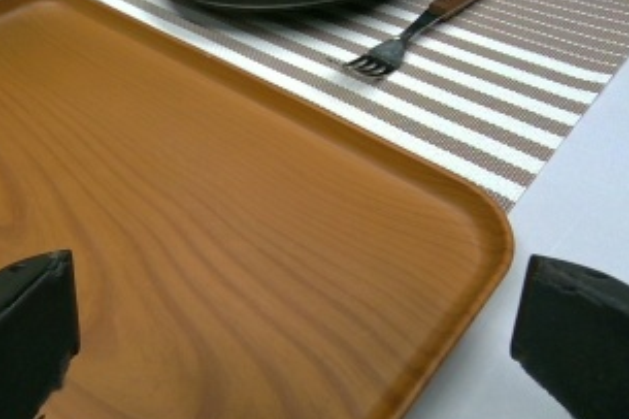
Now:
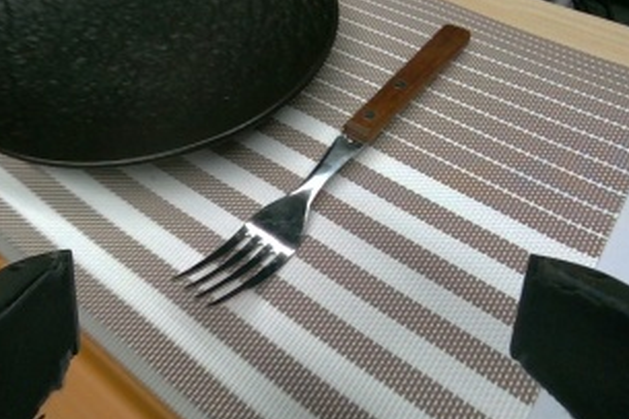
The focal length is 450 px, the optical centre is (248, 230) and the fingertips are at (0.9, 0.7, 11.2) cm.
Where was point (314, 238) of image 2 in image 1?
[410, 63]
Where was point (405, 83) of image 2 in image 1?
out of view
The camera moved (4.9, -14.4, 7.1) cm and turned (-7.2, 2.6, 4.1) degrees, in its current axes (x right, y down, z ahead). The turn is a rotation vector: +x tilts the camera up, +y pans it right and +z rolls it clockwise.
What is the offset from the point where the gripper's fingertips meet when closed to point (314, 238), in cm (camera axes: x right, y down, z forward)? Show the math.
Same point in image 1: (410, 63)
Lens distortion: small
With the camera's turn undone = (410, 63) rotated by (7.2, -2.6, -4.1) degrees = (381, -13)
Parallax in y = -13 - 238 = -251 px
Pixels from centre = -13 - 230 = -243 px
Depth = (focal length * move down - pixels from centre * move ahead) / parallax = (450 * (-14.4) - (-243) * 7.1) / (-251) = (-6480 - (-1725.3)) / (-251) = -4754.7 / (-251) = 18.9 cm
Right of the camera = (x - centre x) * depth / focal length = (314 - 248) * 18.9 / 450 = 2.8 cm
Down from the camera = (y - centre y) * depth / focal length = (238 - 230) * 18.9 / 450 = 0.3 cm
From the fingertips = (right, down, depth) - fingertips = (2.8, 0.3, 18.9) - (0.9, 0.7, 11.2) = (1.9, -0.4, 7.7) cm
Between the fingers? no
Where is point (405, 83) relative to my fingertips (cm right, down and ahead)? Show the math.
Same point in image 1: out of view, so can't triangulate
Estimated depth ~ 21.6 cm
Right of the camera = (x - centre x) * depth / focal length = (405 - 248) * 21.6 / 450 = 7.5 cm
Down from the camera = (y - centre y) * depth / focal length = (83 - 230) * 21.6 / 450 = -7.1 cm
From the fingertips = (right, down, depth) - fingertips = (7.5, -7.1, 21.6) - (0.9, 0.7, 11.2) = (6.6, -7.8, 10.4) cm
Between the fingers? no
